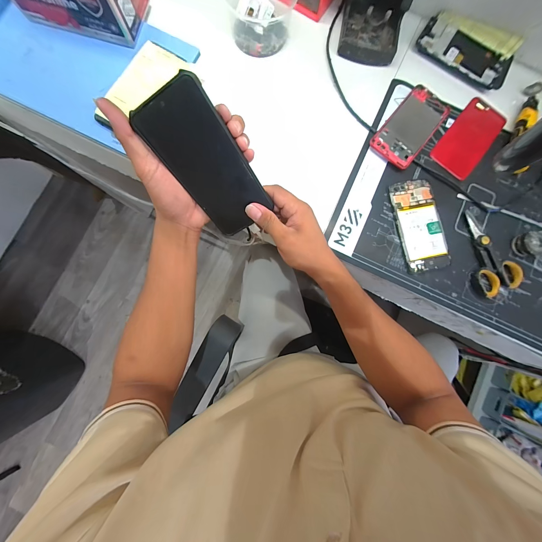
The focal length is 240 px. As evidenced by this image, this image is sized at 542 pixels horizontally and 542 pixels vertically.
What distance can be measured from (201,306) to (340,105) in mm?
973

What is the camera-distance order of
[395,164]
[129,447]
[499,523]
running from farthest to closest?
1. [395,164]
2. [129,447]
3. [499,523]

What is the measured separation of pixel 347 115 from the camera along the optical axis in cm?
40.3

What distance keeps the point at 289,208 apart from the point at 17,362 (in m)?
1.467

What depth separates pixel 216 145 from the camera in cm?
25.7

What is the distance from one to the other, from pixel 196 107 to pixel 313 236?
18.6 cm

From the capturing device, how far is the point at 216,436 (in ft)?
0.730

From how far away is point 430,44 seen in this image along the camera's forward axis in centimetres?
40.4

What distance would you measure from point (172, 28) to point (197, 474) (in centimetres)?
62.5

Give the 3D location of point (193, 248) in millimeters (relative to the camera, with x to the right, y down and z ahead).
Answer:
(-106, -31, 324)

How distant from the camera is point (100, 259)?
3.739 ft

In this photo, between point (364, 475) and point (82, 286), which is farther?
point (82, 286)

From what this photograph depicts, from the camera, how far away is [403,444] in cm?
22.7

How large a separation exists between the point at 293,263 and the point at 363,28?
429 mm

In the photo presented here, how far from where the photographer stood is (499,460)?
0.722ft

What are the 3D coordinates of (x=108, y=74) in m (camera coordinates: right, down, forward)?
(-0.274, -0.332, 0.401)

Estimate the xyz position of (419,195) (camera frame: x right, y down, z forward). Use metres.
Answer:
(0.242, -0.123, 0.387)

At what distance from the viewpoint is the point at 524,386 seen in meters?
0.781

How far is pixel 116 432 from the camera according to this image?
235mm

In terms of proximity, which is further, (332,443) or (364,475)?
(332,443)

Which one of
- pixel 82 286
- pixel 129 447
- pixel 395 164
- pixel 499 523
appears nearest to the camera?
pixel 499 523

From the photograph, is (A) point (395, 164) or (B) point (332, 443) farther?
(A) point (395, 164)

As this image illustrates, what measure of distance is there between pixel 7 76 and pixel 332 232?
571 mm
